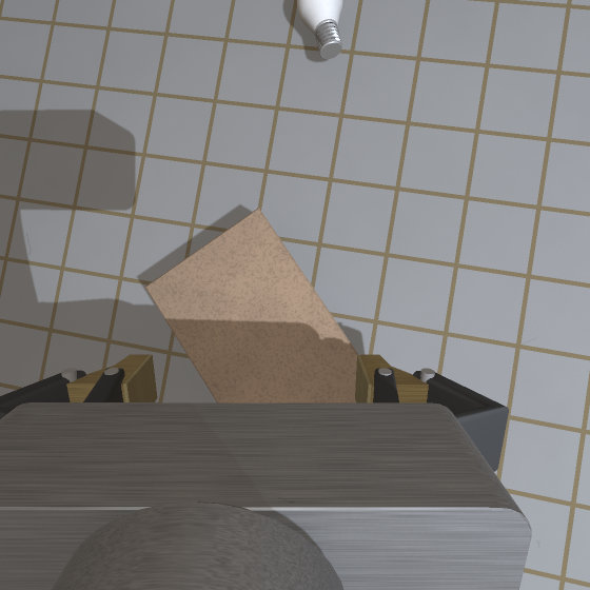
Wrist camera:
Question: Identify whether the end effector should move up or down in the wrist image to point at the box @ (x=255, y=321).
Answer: up

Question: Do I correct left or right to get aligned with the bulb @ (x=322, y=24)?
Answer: right

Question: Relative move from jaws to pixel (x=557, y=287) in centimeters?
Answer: 14.5 centimeters to the right / 2.9 centimeters up / 3.6 centimeters forward

